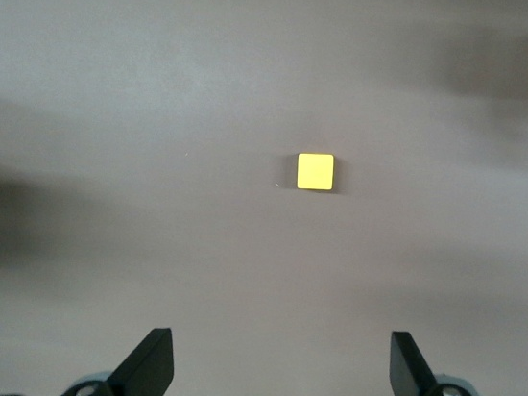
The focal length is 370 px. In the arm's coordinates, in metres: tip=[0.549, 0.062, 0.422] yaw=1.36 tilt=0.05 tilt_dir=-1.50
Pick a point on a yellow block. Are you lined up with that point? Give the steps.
Yellow block: pixel (315, 171)
Where the gripper would land: (312, 207)
Offset right in the picture ~ 0.007 m
Offset up in the picture ~ 0.059 m
Picture right, in the arm's axes = (cos(yaw), sin(yaw)) = (cos(1.36), sin(1.36)) = (0.209, 0.978)
Picture up, in the arm's axes = (-sin(yaw), cos(yaw)) = (-0.978, 0.209)
Move = offset right * picture right + offset up * picture up = 0.007 * (0.209, 0.978) + 0.059 * (-0.978, 0.209) = (-0.056, 0.019) m
Goal = tip + move = (0.549, 0.062) + (-0.056, 0.019) = (0.493, 0.081) m
Length of the move = sqrt((-0.056)**2 + 0.019**2) = 0.059 m
Lined up (within 0.02 m)? 0.059 >= 0.02, so no
